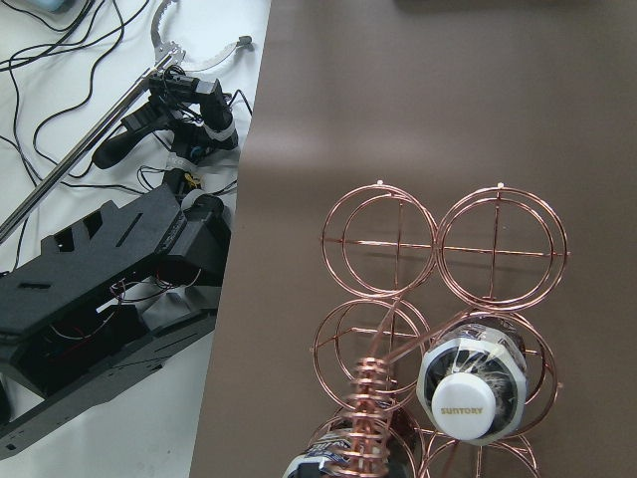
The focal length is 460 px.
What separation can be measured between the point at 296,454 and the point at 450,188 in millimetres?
313

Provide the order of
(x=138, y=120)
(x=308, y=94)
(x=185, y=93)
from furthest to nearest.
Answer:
(x=138, y=120) > (x=185, y=93) > (x=308, y=94)

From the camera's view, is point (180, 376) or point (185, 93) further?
point (180, 376)

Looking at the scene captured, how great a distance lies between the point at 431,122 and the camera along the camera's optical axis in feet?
1.569

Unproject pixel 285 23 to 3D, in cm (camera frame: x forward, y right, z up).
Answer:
(53.6, -3.9, 25.3)

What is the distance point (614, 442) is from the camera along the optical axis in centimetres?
40.3

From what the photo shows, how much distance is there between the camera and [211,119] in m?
0.584

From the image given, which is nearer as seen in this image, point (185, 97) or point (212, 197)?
point (185, 97)

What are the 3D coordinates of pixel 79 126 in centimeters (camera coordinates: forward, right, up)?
(73.0, -37.9, 18.1)

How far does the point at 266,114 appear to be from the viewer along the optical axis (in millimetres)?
528

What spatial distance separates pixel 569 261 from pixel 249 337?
1.077 feet

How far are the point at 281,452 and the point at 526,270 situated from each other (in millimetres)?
306

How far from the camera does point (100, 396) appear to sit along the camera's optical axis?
1.938 ft

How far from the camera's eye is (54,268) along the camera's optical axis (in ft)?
1.725

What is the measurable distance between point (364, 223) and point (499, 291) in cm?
14.7

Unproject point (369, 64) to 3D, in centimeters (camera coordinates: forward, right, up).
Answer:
(50.3, 5.5, 19.3)

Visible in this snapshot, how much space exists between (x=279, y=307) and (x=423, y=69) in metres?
0.295

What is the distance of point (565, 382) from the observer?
1.374 ft

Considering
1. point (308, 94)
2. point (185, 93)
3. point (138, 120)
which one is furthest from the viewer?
point (138, 120)

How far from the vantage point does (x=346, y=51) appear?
20.16 inches

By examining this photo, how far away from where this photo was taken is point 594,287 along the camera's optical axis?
0.422m

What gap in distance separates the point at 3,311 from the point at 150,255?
0.175 m

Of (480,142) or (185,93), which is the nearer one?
(480,142)
